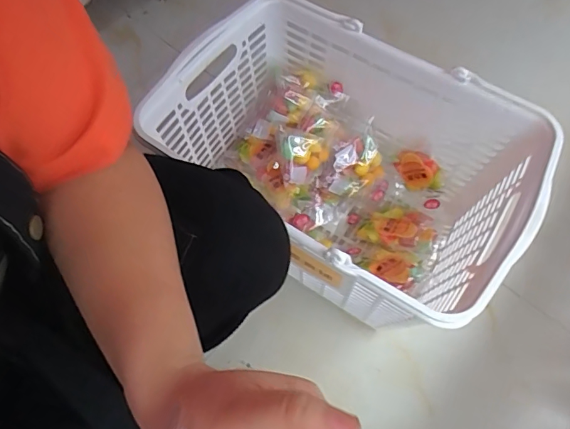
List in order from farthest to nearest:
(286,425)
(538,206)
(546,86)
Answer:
(546,86) → (538,206) → (286,425)

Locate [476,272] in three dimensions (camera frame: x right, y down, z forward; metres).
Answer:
(0.203, 0.061, 0.483)

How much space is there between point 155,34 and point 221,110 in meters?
0.37

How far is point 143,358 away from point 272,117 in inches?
20.14

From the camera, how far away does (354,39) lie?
60.6cm

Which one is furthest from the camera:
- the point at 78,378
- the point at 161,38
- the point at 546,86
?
the point at 546,86

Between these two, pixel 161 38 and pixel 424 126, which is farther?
pixel 161 38

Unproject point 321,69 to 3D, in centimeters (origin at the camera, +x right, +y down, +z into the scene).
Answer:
(5.4, -21.7, 67.5)

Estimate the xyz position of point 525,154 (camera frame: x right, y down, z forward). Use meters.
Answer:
(0.300, -0.075, 0.571)

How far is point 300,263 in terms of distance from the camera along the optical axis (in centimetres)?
55.2

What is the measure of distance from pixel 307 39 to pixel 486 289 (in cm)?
42.2

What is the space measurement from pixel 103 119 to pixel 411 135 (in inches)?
19.04

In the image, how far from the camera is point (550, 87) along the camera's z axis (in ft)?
3.56

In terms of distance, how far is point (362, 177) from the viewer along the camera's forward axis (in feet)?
2.20

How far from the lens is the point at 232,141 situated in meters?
0.71

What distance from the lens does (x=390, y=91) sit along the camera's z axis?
2.073 ft

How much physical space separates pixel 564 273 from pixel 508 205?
37.3cm

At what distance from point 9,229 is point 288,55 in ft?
1.77

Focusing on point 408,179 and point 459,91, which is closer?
point 459,91

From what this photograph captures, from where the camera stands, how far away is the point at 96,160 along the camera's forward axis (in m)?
0.27

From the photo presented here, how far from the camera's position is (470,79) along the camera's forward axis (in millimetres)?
549

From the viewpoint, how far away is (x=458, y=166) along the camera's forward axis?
64.4cm
